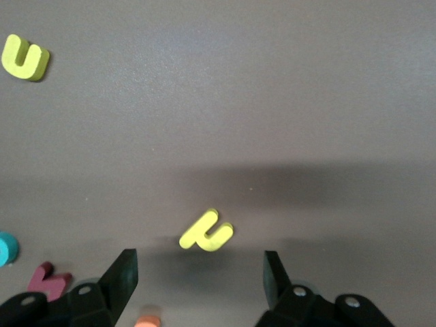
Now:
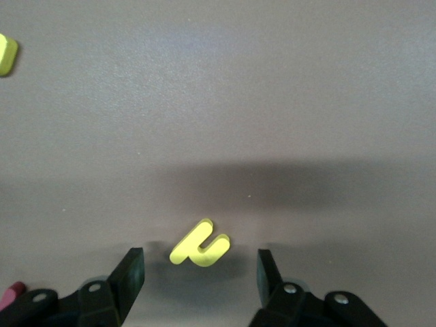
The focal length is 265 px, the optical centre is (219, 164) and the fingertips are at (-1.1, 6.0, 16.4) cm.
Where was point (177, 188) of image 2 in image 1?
[186, 181]
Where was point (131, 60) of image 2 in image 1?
[147, 67]
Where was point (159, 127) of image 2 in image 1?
[171, 126]
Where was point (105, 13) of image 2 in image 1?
[125, 25]
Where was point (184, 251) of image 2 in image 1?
[192, 237]
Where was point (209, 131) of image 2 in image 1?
[215, 130]
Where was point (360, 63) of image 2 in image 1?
[353, 69]
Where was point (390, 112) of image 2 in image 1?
[379, 114]
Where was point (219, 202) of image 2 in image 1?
[224, 194]
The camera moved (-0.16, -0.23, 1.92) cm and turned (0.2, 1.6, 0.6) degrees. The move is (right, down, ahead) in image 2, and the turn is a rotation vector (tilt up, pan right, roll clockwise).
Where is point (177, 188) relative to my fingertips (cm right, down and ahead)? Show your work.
Same point in image 1: (186, 181)
Lens distortion: small
With the camera's turn undone = (186, 181) rotated by (-0.2, -1.6, -0.6) degrees = (179, 182)
Parallax in y = 182 - 188 = -6 px, too small to triangulate
Estimated depth ≈ 16.2 cm
Right of the camera = (x - centre x) · depth / focal length = (177 - 219) · 16.2 / 265 = -2.6 cm
Down from the camera = (y - centre y) · depth / focal length = (188 - 164) · 16.2 / 265 = 1.5 cm
From the fingertips = (right, down, depth) - fingertips = (-2.6, 1.5, 16.2) - (-1.1, 6.0, 16.4) = (-1.5, -4.5, -0.2) cm
Between the fingers? no
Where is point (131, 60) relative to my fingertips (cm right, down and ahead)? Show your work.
Same point in image 1: (147, 67)
Lens distortion: small
With the camera's turn undone = (147, 67) rotated by (-0.2, -1.6, -0.6) degrees = (138, 68)
Parallax in y = 68 - 60 = 8 px, too small to triangulate
Estimated depth ≈ 15.4 cm
Right of the camera = (x - centre x) · depth / focal length = (131 - 219) · 15.4 / 265 = -5.1 cm
Down from the camera = (y - centre y) · depth / focal length = (60 - 164) · 15.4 / 265 = -6.0 cm
From the fingertips = (right, down, depth) - fingertips = (-5.1, -6.0, 15.4) - (-1.1, 6.0, 16.4) = (-4.0, -12.0, -1.0) cm
Between the fingers? no
